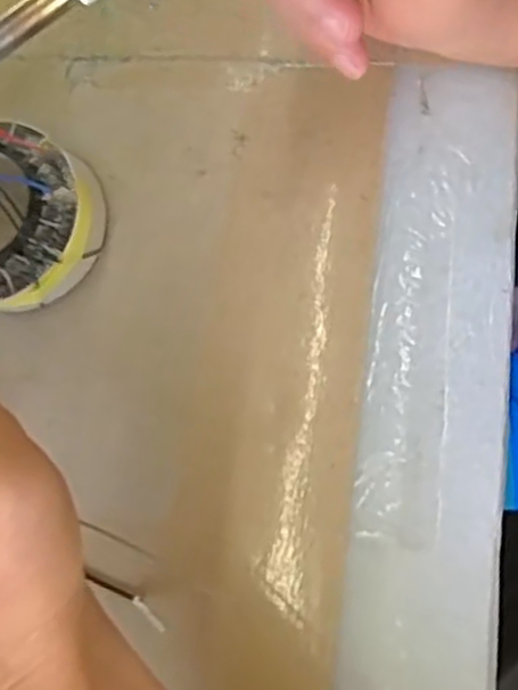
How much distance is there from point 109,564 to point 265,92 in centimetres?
17.6

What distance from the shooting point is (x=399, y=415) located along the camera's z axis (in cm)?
27.4

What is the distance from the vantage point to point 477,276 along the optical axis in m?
0.269

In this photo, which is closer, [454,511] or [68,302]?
[454,511]

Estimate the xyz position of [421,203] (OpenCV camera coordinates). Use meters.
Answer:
(0.060, -0.052, 0.275)

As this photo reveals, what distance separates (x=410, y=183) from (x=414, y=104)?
31 millimetres

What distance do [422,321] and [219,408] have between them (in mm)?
77

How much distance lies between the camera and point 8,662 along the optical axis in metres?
0.187

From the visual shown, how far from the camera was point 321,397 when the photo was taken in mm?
277

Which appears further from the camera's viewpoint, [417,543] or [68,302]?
[68,302]

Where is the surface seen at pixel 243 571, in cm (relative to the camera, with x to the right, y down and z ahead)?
(-0.4, 7.1, 27.9)

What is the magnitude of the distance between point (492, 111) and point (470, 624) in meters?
0.176

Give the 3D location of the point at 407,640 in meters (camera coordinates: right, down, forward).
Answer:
(0.049, 0.091, 0.269)

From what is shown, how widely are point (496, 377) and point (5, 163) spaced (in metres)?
0.184

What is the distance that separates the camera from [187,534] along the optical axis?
283 mm

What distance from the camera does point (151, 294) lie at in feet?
0.954

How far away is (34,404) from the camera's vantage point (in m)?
0.296

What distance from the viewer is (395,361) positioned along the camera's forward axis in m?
0.274

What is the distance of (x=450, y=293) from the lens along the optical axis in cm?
27.0

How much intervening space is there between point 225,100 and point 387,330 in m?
0.108
